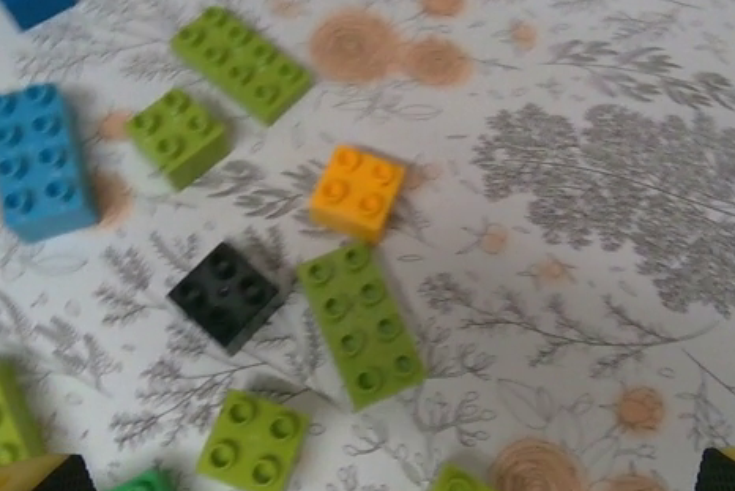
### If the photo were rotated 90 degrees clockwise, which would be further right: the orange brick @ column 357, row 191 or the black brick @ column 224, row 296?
the orange brick

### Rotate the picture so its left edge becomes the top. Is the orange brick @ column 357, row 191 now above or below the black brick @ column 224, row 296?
below

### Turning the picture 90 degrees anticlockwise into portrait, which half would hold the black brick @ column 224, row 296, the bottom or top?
bottom

